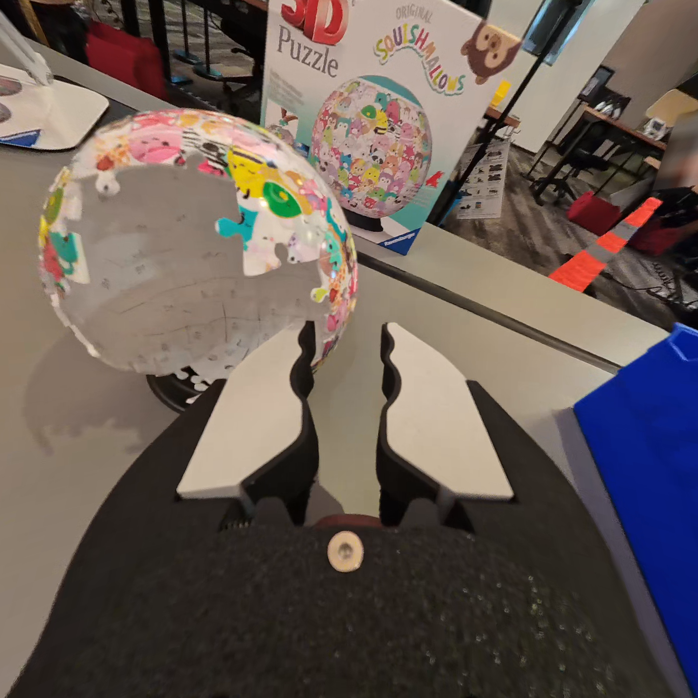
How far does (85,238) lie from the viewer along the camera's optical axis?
0.291 feet

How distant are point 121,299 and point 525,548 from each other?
13.2 centimetres

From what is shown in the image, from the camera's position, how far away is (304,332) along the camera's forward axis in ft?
0.376

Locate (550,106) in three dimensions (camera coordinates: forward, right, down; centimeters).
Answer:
(479.6, 329.5, -397.4)

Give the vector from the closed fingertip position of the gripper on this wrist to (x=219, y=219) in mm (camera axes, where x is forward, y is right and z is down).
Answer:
(-53, -39, -29)

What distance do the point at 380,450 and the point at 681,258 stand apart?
5.903 metres

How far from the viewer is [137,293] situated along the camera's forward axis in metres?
0.101

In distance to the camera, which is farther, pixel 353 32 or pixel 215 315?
pixel 353 32

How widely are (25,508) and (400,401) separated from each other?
165 mm

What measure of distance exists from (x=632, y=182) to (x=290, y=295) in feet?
19.252

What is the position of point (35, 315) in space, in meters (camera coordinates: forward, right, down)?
(0.175, -0.187, -0.020)

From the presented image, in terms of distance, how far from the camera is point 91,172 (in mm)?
83

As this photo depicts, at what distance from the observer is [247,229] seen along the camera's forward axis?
91 millimetres

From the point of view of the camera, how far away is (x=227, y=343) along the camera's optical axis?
12.2 centimetres

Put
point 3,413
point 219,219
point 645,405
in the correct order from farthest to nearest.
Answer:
point 645,405
point 3,413
point 219,219

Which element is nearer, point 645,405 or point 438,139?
point 645,405

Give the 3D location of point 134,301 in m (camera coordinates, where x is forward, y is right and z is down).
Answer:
(0.103, -0.075, -0.017)

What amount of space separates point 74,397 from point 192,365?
0.267 ft

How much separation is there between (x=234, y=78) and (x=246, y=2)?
1070 mm

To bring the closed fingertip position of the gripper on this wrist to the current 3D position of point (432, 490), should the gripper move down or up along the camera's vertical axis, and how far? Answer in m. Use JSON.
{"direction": "down", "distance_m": 0.041}

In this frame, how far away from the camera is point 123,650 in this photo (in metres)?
0.039

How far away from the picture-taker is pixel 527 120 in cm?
494.9

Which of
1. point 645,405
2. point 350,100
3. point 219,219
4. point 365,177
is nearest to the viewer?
point 219,219

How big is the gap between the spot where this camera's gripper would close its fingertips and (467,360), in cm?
17.5

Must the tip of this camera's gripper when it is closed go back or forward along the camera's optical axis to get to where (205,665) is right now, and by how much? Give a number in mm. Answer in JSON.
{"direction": "back", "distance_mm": 105}

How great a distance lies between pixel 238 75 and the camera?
2.695 meters
